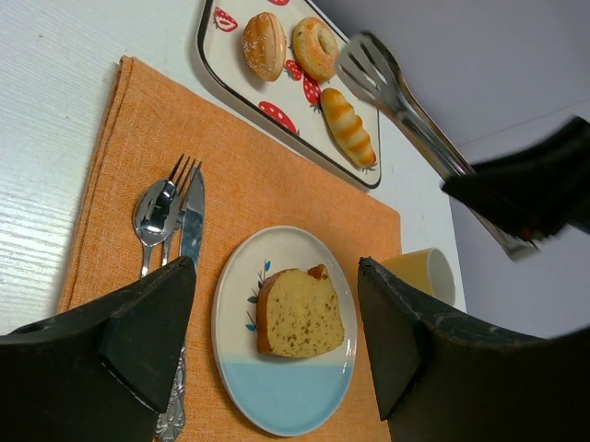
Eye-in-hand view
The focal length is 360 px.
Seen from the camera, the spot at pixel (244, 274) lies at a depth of 14 inches.
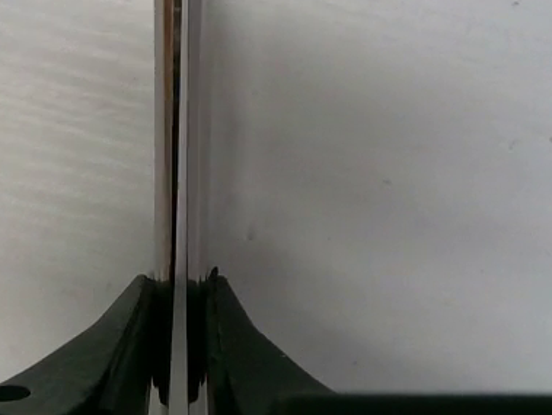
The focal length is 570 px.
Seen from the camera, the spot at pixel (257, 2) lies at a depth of 5 inches.
